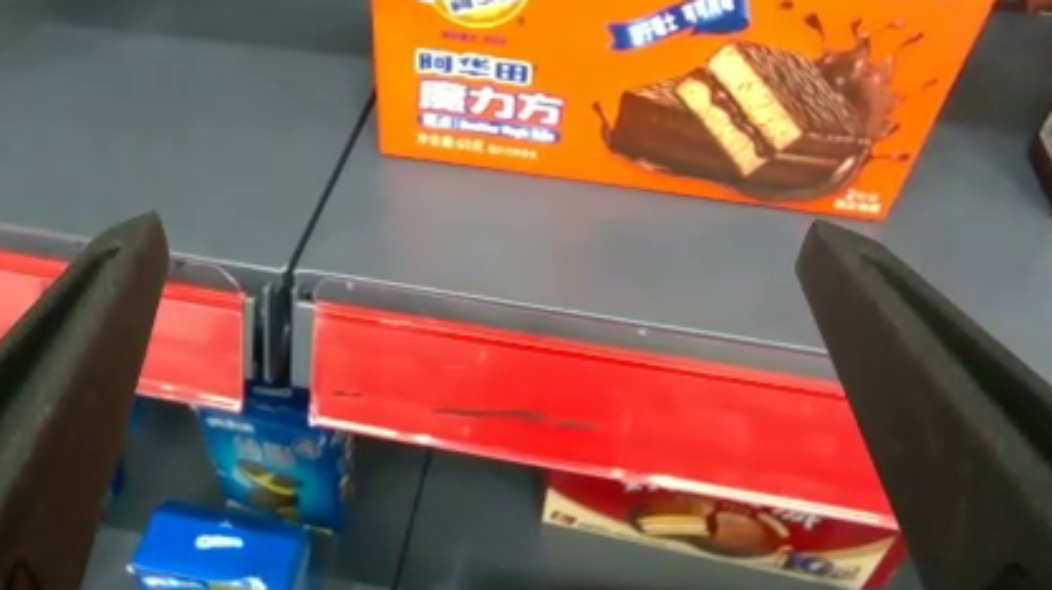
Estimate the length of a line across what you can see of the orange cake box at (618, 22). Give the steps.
True size ≈ 17.2 cm
Edges: (374, 5), (968, 47)
Apparent size = √((968 - 374)² + (47 - 5)²) = 595 px
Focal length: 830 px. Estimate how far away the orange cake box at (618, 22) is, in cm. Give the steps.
Depth = focal length × true size / apparent size = 830 × 17.2 / 595 = 24.0 cm
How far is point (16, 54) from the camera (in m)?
0.355
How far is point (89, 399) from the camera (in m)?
0.092
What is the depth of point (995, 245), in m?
0.262
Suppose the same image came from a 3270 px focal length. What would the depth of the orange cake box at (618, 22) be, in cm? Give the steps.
Depth = focal length × true size / apparent size = 3270 × 17.2 / 595 = 94.5 cm
